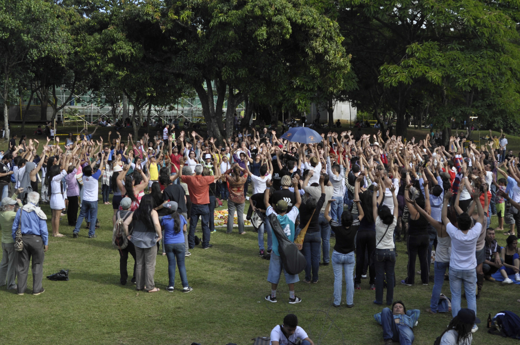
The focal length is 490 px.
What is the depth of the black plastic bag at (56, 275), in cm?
815.6
